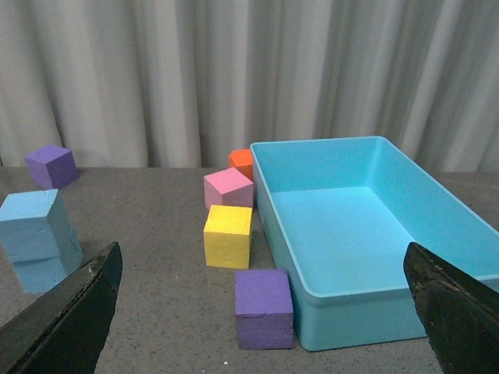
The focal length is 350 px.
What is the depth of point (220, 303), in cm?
42.0
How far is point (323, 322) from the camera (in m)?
0.33
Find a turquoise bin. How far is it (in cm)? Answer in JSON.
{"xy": [345, 204], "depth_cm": 59.5}
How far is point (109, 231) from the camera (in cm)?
54.1
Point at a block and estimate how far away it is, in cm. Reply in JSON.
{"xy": [263, 293], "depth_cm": 36.1}
